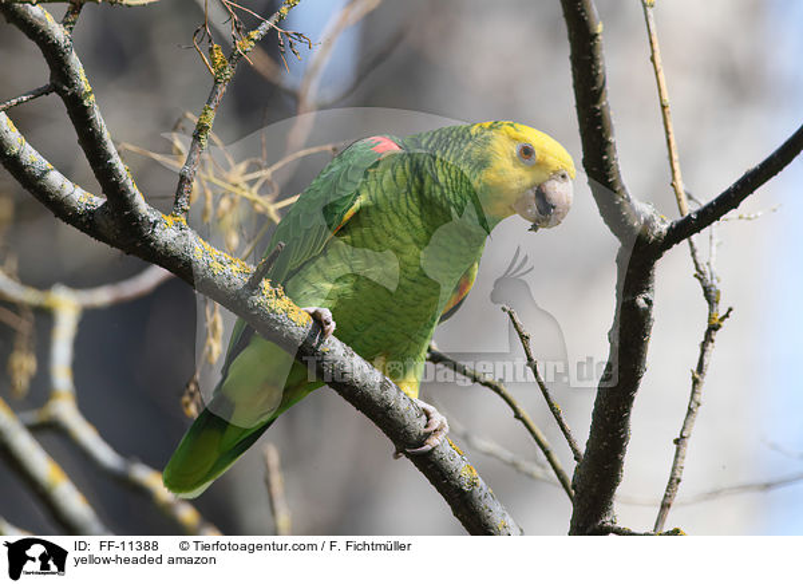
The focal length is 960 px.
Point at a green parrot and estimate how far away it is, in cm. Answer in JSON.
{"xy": [376, 271], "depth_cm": 66.6}
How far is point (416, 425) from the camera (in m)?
0.597
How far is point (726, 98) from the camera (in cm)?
92.3
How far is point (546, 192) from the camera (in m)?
0.629
